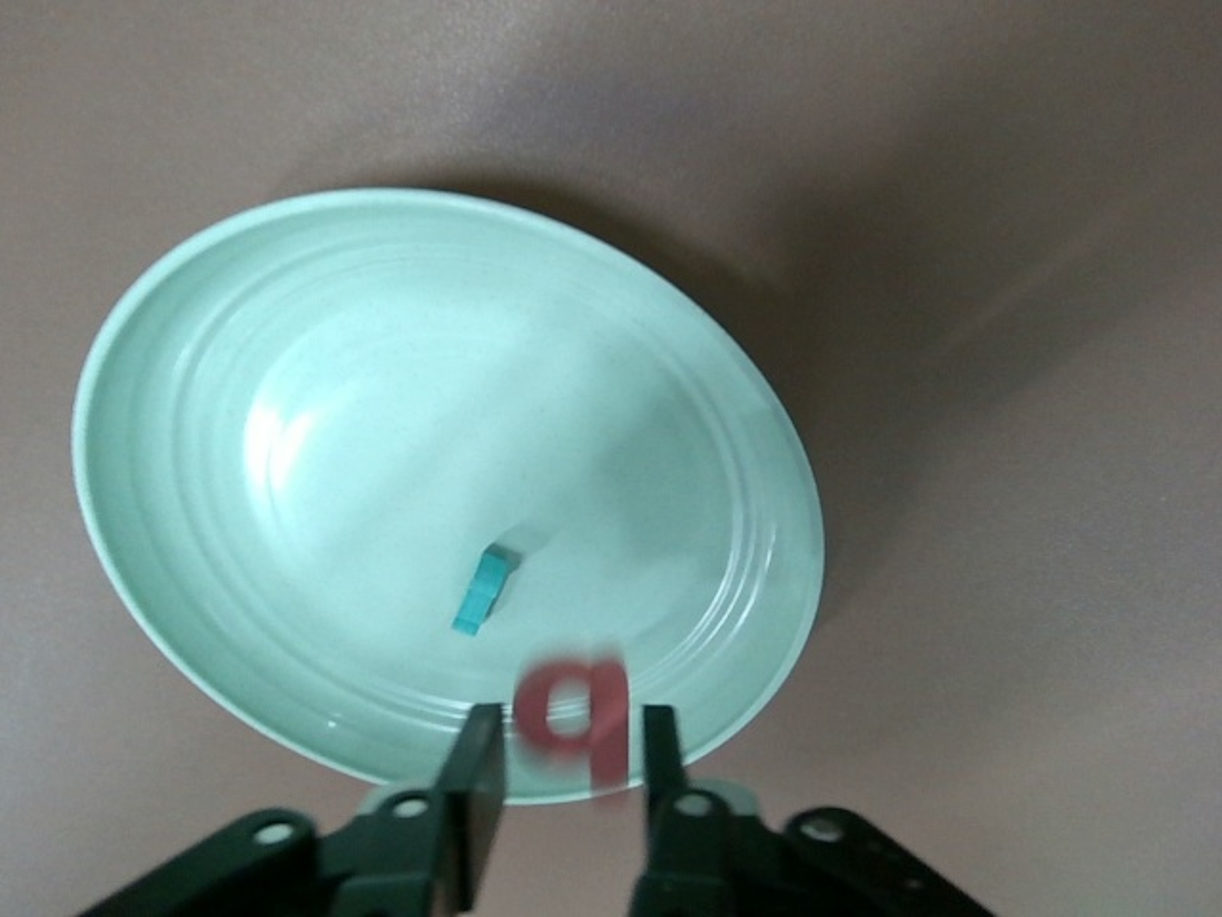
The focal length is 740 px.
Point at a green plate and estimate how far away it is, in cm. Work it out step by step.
Position in the image: (287, 344)
Endpoints: (73, 437), (823, 551)
Size in the image = sqrt((823 - 73)^2 + (551 - 437)^2) = 759 px
Physical size: about 18.7 cm
Depth = focal length * physical size / size in the image = 740 * 18.7 / 759 = 18.2 cm
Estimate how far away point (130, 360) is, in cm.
17.7
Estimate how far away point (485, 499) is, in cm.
21.1
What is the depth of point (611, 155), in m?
0.168
